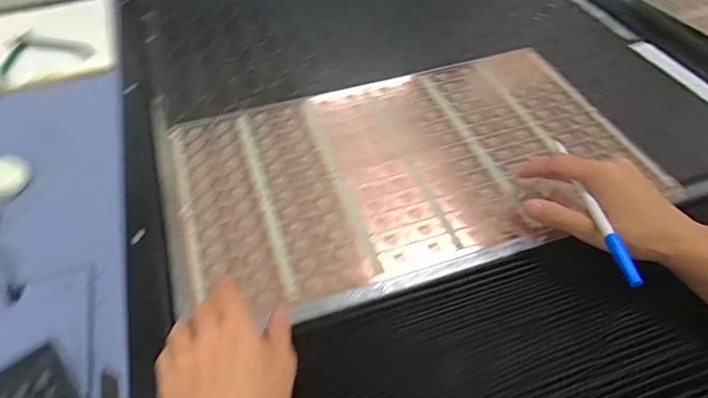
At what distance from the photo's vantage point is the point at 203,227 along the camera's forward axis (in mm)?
524

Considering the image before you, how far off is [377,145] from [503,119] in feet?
0.54

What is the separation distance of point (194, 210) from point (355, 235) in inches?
6.95

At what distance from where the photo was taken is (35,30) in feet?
2.53

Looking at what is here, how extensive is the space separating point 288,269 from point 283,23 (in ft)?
1.53

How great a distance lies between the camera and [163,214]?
0.55 m

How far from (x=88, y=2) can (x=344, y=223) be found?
64.6cm

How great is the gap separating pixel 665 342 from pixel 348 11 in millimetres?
637

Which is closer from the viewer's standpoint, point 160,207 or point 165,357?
point 165,357

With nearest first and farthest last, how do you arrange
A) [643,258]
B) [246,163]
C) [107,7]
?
[643,258]
[246,163]
[107,7]

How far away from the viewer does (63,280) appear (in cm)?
48.3

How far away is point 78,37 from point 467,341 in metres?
0.71

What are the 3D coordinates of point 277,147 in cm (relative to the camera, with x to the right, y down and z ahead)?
(-9.2, -6.2, 60.7)

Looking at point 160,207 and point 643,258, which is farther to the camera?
point 160,207

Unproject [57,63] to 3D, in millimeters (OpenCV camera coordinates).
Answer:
(-425, -195, 724)

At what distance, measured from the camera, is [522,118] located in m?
0.63

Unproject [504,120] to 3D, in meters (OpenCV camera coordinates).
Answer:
(0.186, -0.097, 0.625)

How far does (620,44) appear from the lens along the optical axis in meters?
0.74

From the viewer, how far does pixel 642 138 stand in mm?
617

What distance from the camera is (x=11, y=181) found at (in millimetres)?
612

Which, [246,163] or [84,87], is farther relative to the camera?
[84,87]

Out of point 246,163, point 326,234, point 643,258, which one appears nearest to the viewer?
point 643,258

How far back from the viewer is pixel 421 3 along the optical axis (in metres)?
0.83
